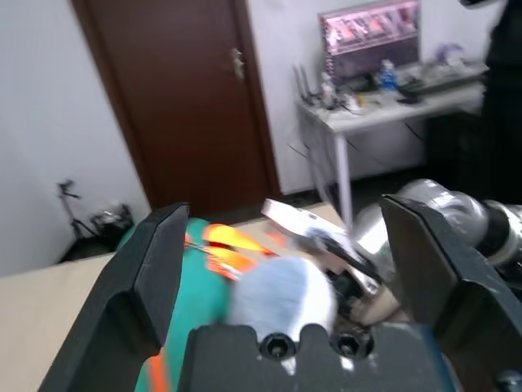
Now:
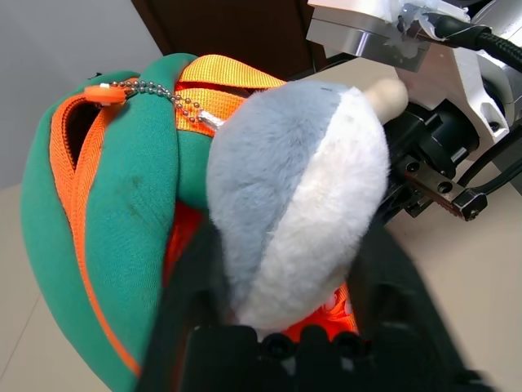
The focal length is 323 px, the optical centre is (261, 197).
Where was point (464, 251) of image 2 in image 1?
hidden
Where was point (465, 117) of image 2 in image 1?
[347, 276]
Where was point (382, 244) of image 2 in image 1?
on the gripper
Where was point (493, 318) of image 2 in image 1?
out of view
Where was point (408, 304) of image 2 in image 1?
on the gripper
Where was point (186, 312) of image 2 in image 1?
on the gripper
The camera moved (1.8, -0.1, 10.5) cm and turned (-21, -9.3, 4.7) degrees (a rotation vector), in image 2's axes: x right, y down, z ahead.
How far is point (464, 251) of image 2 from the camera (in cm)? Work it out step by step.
In image 1: hidden, so can't triangulate
Estimated depth ≈ 27.6 cm
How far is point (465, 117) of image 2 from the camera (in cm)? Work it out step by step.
In image 1: (347, 276)
Lens distortion: small
Corrected for the turn = (347, 276) rotated by (21, 9.3, -4.7) degrees = (406, 147)
Parallax in x = 406 - 465 = -59 px
Pixels from centre = 406 - 261 = 145 px
Depth = (focal length · move right - pixels from centre · move ahead) / parallax = (323 · 1.8 - 145 · 10.5) / (-59) = (581.4 - 1522.5) / (-59) = -941.1 / (-59) = 16.0 cm
